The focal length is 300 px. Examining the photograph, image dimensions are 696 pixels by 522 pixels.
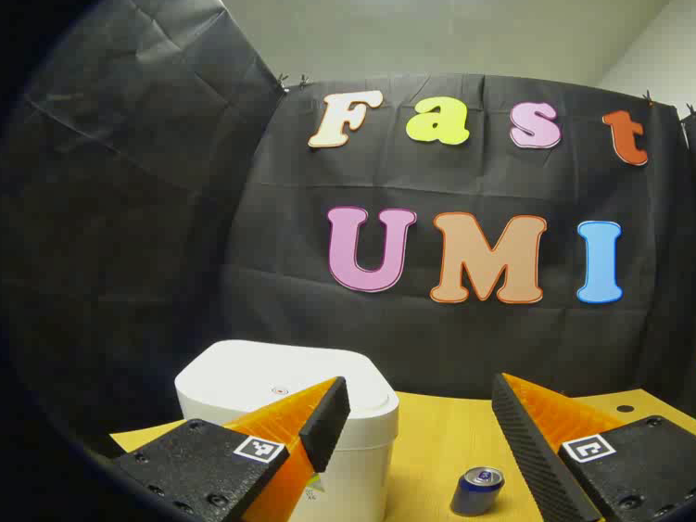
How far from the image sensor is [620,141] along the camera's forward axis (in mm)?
560

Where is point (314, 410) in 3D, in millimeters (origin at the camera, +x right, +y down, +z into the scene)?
(-18, 71, 110)

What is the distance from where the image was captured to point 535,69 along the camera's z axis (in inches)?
43.73

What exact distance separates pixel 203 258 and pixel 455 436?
93.3 centimetres

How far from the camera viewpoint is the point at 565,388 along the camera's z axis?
0.617 metres

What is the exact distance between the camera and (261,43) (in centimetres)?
135.1

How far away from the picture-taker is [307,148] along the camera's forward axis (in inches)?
38.82

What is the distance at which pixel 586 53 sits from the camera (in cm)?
85.2

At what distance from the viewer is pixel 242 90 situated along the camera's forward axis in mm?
823

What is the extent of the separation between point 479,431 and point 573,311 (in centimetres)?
45.9

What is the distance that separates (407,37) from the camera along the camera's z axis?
1203 millimetres

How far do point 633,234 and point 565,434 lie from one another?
2.937ft

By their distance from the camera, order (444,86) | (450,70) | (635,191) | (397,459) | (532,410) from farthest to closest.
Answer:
(450,70)
(444,86)
(635,191)
(397,459)
(532,410)

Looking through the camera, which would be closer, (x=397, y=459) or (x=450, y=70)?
(x=397, y=459)

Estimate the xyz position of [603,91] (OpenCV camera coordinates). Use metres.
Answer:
(0.887, -0.711, 0.582)

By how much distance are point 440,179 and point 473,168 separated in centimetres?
10.9

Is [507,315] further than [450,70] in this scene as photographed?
No

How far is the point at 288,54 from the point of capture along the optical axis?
1.444 metres

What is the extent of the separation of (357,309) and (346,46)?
168.7 centimetres

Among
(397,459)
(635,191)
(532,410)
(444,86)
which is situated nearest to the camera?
(532,410)

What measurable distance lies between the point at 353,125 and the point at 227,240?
65.4cm

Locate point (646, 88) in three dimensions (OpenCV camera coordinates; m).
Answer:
(1.231, -0.859, 0.532)

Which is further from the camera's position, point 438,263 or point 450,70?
point 450,70
